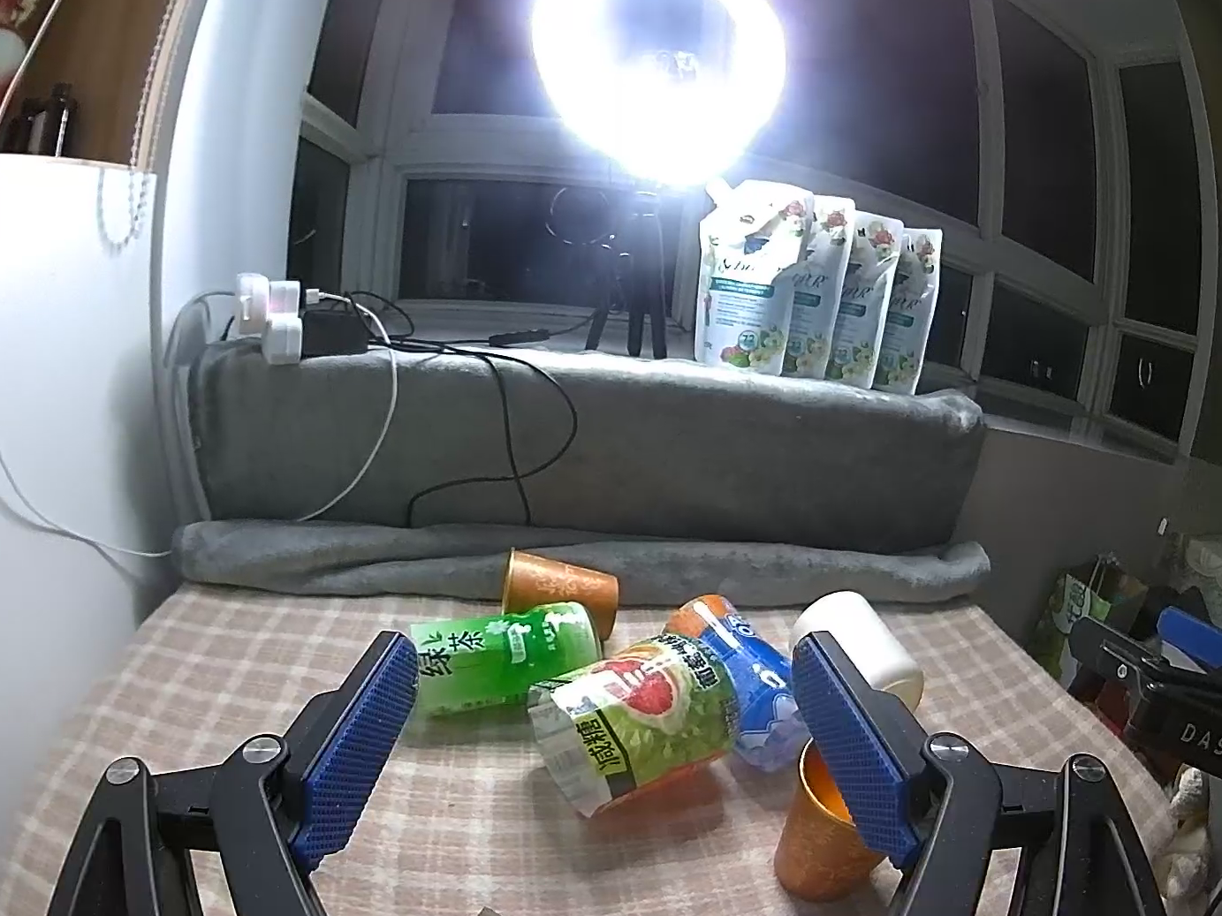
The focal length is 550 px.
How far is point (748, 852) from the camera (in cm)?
23.6
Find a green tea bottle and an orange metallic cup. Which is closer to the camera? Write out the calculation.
Green tea bottle: pixel (481, 662), depth ≈ 30.5 cm
Orange metallic cup: pixel (535, 582), depth ≈ 37.6 cm
Comparison: 30.5 < 37.6
Answer: green tea bottle
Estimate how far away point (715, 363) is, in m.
0.574
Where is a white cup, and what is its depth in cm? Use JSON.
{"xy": [844, 614], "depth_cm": 35.0}
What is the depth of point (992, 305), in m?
1.199
